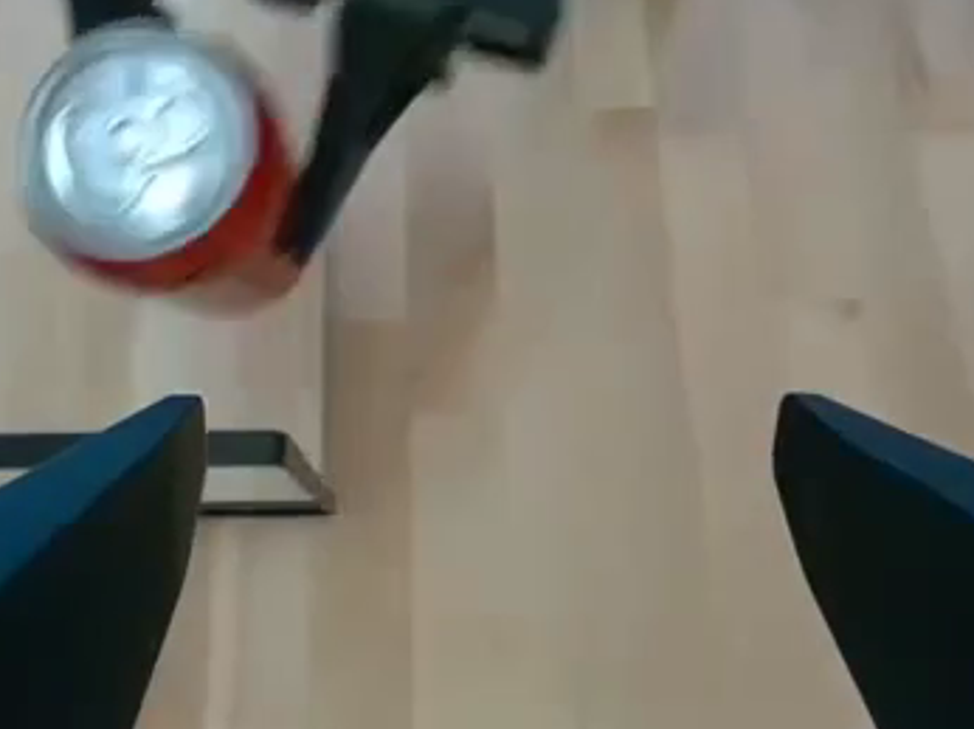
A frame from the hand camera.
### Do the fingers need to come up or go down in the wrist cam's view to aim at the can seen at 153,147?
up

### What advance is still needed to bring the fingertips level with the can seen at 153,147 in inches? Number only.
4.3

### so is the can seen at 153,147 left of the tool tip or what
Yep.

